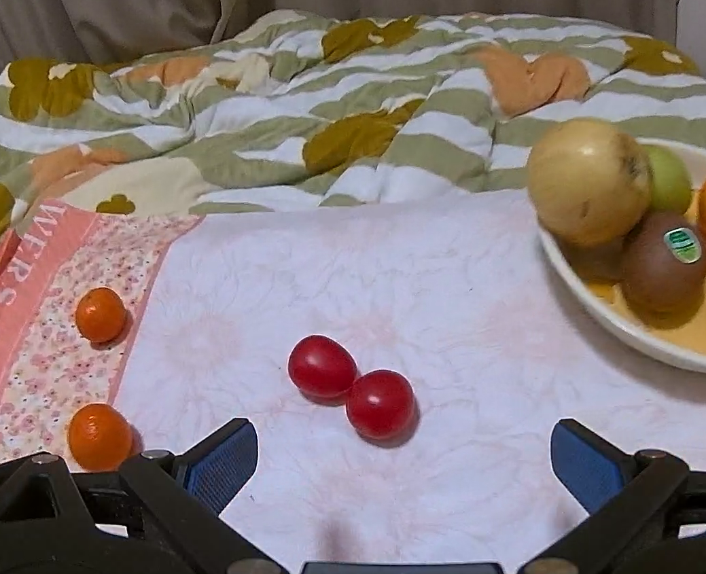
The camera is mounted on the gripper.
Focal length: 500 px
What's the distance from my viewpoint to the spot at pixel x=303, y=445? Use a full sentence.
The spot at pixel x=303, y=445 is at a depth of 9.4 inches.

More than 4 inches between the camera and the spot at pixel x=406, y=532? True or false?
true

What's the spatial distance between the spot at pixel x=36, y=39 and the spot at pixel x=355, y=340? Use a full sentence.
The distance from the spot at pixel x=36, y=39 to the spot at pixel x=355, y=340 is 60.4 inches.

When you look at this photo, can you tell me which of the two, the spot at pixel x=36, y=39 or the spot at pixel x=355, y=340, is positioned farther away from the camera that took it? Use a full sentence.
Of the pair the spot at pixel x=36, y=39 and the spot at pixel x=355, y=340, the one farther out is the spot at pixel x=36, y=39.

